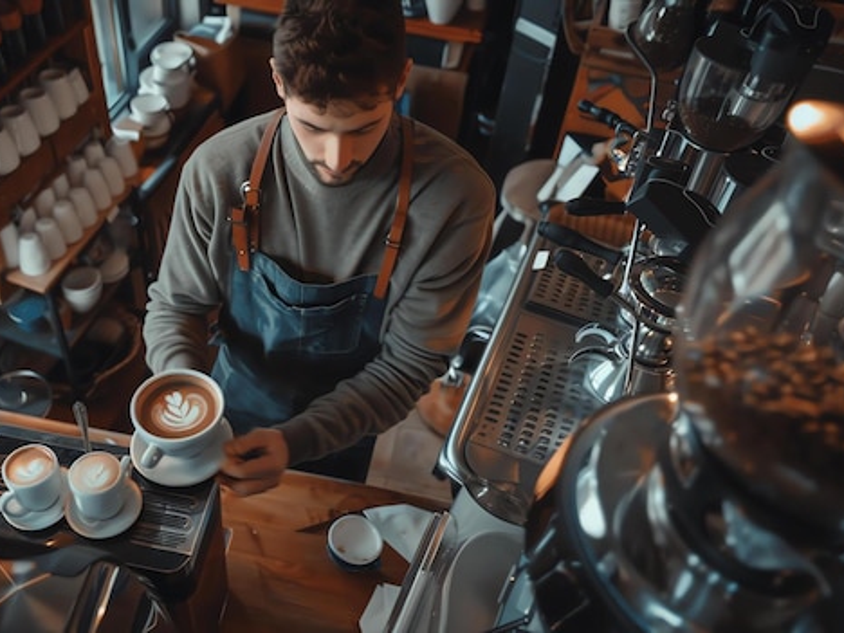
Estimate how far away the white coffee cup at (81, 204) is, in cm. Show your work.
Opposite edges: (76, 187), (93, 225)
Actual span ≈ 11.7 cm
Apparent span = √((93 − 76)² + (225 − 187)²) = 42 px
Focal length ≈ 790 px
Depth = focal length × actual span ÷ apparent span = 790 × 11.7 ÷ 42 = 220.1 cm
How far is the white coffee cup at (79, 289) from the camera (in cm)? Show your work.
Opposite edges: (82, 266), (82, 313)
Actual span ≈ 14.2 cm
Apparent span = 313 − 266 = 47 px
Depth = focal length × actual span ÷ apparent span = 790 × 14.2 ÷ 47 = 238.7 cm
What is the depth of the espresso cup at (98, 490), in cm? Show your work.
Opposite edges: (98, 451), (98, 521)
Actual span ≈ 8.8 cm
Apparent span = 521 − 451 = 70 px
Depth = focal length × actual span ÷ apparent span = 790 × 8.8 ÷ 70 = 99.3 cm
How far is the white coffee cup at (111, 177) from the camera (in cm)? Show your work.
Opposite edges: (104, 156), (121, 194)
Actual span ≈ 12.2 cm
Apparent span = √((121 − 104)² + (194 − 156)²) = 42 px
Depth = focal length × actual span ÷ apparent span = 790 × 12.2 ÷ 42 = 229.5 cm
